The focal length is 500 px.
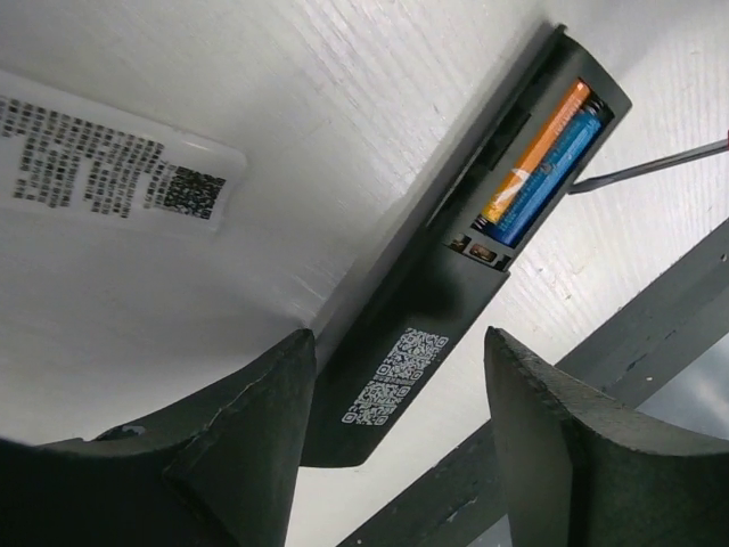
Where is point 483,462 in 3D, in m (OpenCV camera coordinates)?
(0.066, 0.104, 0.267)

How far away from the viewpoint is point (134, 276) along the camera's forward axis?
118 mm

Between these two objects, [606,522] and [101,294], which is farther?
[101,294]

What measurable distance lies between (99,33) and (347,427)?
4.93 inches

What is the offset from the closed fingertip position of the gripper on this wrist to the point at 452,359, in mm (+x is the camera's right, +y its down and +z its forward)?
(24, 14, 44)

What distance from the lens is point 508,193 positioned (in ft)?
0.438

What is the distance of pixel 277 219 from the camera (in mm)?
124

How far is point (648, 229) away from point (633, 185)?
0.033 m

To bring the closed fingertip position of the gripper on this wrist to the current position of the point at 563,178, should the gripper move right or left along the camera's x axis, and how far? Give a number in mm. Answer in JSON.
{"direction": "right", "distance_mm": 46}

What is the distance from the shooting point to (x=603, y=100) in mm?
128

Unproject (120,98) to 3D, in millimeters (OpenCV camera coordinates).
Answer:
(-45, -32, 95)

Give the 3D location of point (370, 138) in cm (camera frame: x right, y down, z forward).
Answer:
(0.2, -3.3, 12.0)

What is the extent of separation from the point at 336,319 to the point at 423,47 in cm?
8.0

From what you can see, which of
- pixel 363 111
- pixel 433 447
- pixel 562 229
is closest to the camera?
pixel 363 111

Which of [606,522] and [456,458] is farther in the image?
[456,458]

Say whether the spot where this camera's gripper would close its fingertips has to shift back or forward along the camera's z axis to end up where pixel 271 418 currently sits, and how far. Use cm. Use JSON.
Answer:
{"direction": "back", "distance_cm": 4.7}

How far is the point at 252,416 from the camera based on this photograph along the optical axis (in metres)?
0.090

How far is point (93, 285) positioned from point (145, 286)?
10 mm

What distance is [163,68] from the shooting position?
0.312 ft

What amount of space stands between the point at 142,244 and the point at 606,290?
18.4 centimetres

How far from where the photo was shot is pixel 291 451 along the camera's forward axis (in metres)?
0.118

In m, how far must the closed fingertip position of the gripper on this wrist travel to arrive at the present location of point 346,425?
0.037

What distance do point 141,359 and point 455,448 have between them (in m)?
0.162

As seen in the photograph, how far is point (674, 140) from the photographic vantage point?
0.167m

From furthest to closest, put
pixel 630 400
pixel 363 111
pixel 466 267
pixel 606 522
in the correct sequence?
pixel 630 400
pixel 466 267
pixel 363 111
pixel 606 522

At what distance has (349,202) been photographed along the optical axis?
0.129 m
